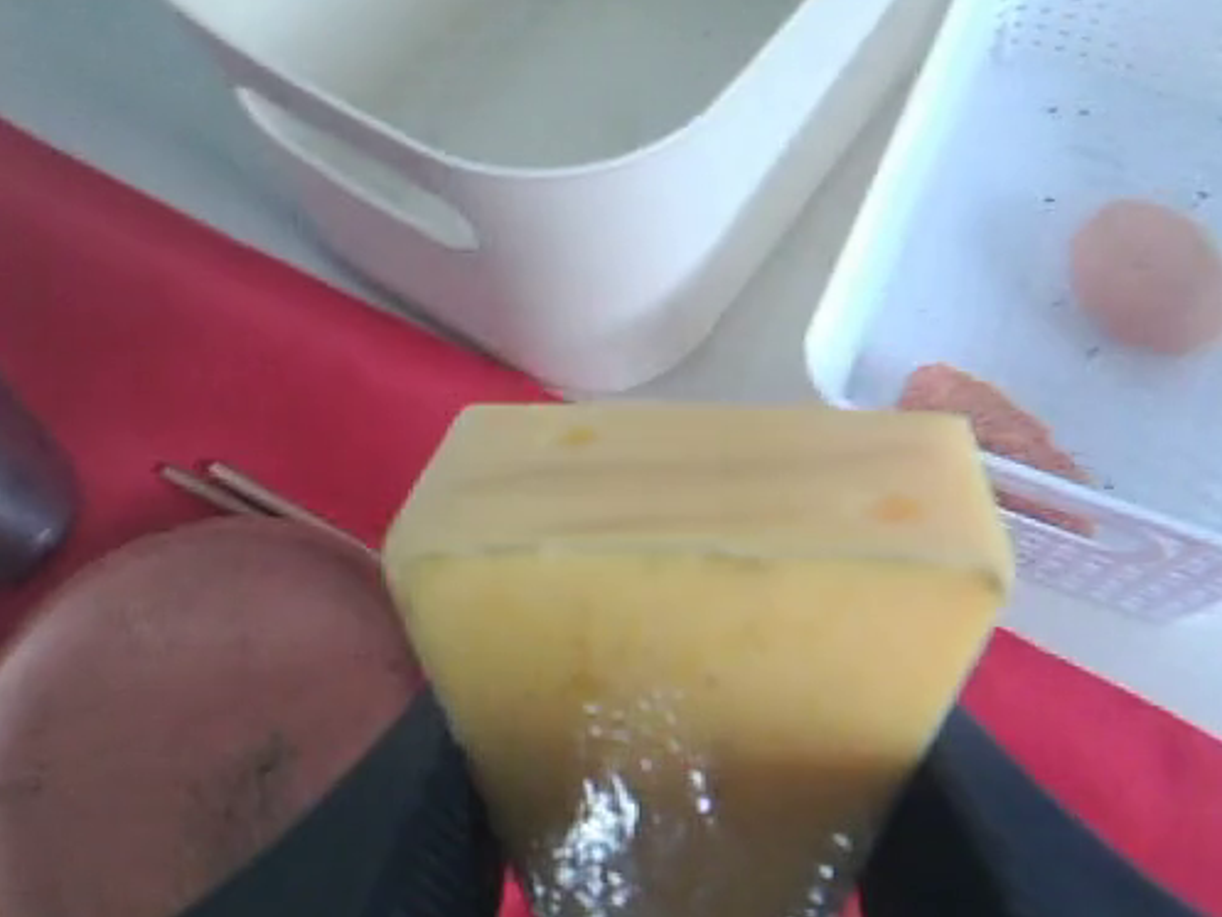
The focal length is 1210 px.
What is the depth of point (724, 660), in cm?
8.9
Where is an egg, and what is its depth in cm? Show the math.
Location: (1149, 271)
Endpoints: (1091, 218), (1213, 340)
Apparent span = sqrt((1213 - 1091)^2 + (340 - 218)^2) = 173 px
True span ≈ 5.8 cm
Depth = focal length * true span / apparent span = 1210 * 5.8 / 173 = 40.6 cm
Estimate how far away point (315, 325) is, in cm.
41.5
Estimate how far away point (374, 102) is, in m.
0.454
